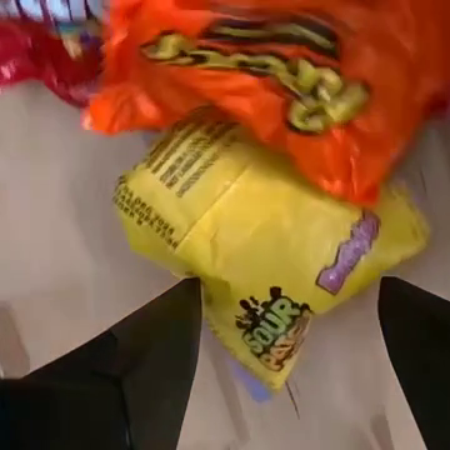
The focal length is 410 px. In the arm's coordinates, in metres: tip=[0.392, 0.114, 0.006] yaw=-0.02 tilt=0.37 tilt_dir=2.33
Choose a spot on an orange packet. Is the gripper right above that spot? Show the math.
Orange packet: pixel (313, 63)
Where the gripper would land: (296, 293)
Error right in the picture ~ 0.006 m
Error up in the picture ~ 0.056 m
Picture right, in the arm's axes = (cos(yaw), sin(yaw)) = (cos(-0.02), sin(-0.02)) = (1.000, -0.020)
Picture up, in the arm's axes = (-sin(yaw), cos(yaw)) = (0.020, 1.000)
Move = error right * picture right + error up * picture up = 0.006 * (1.000, -0.020) + 0.056 * (0.020, 1.000) = (0.007, 0.056) m
New position = tip + move = (0.392, 0.114) + (0.007, 0.056) = (0.399, 0.170) m
Distance to move = sqrt(0.007**2 + 0.056**2) = 0.056 m
Lined up (within 0.02 m)? 0.056 >= 0.02, so no
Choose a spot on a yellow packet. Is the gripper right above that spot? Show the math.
Yellow packet: pixel (275, 238)
Where the gripper would land: (296, 293)
Error right in the picture ~ -0.003 m
Error up in the picture ~ 0.017 m
Picture right, in the arm's axes = (cos(yaw), sin(yaw)) = (cos(-0.02), sin(-0.02)) = (1.000, -0.020)
Picture up, in the arm's axes = (-sin(yaw), cos(yaw)) = (0.020, 1.000)
Move = error right * picture right + error up * picture up = -0.003 * (1.000, -0.020) + 0.017 * (0.020, 1.000) = (-0.003, 0.017) m
New position = tip + move = (0.392, 0.114) + (-0.003, 0.017) = (0.389, 0.131) m
Distance to move = sqrt((-0.003)**2 + 0.017**2) = 0.017 m
Lined up (within 0.02 m)? 0.017 < 0.02, so yes
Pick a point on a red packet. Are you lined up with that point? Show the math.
Red packet: pixel (13, 50)
Where the gripper would land: (296, 293)
Error right in the picture ~ -0.083 m
Error up in the picture ~ 0.068 m
Picture right, in the arm's axes = (cos(yaw), sin(yaw)) = (cos(-0.02), sin(-0.02)) = (1.000, -0.020)
Picture up, in the arm's axes = (-sin(yaw), cos(yaw)) = (0.020, 1.000)
Move = error right * picture right + error up * picture up = -0.083 * (1.000, -0.020) + 0.068 * (0.020, 1.000) = (-0.082, 0.070) m
New position = tip + move = (0.392, 0.114) + (-0.082, 0.070) = (0.310, 0.184) m
Distance to move = sqrt((-0.082)**2 + 0.070**2) = 0.108 m
Lined up (within 0.02 m)? 0.108 >= 0.02, so no
